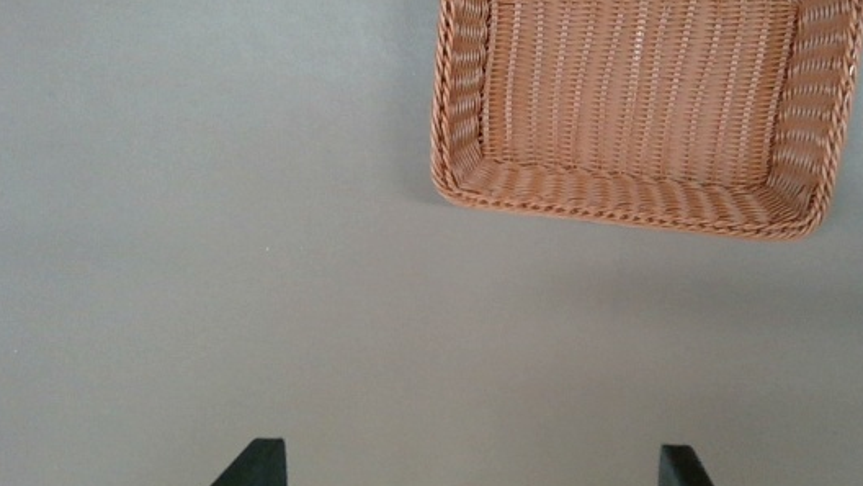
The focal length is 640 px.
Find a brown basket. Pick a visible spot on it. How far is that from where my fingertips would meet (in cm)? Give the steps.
Where the fingertips would meet: pixel (473, 479), depth ~ 16.4 cm
Brown basket: pixel (651, 72), depth ~ 57.9 cm
Forward = object depth - fingertip depth = 57.9 - 16.4 = 41.5 cm
Right of the fingertips ~ 13.6 cm
Down from the fingertips ~ -21.5 cm
Total distance = sqrt(forward**2 + right**2 + down**2) = sqrt(41.5**2 + 13.6**2 + (-21.5)**2) = 48.7 cm
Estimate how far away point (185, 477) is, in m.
0.694
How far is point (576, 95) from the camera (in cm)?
58.5
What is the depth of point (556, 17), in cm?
56.9
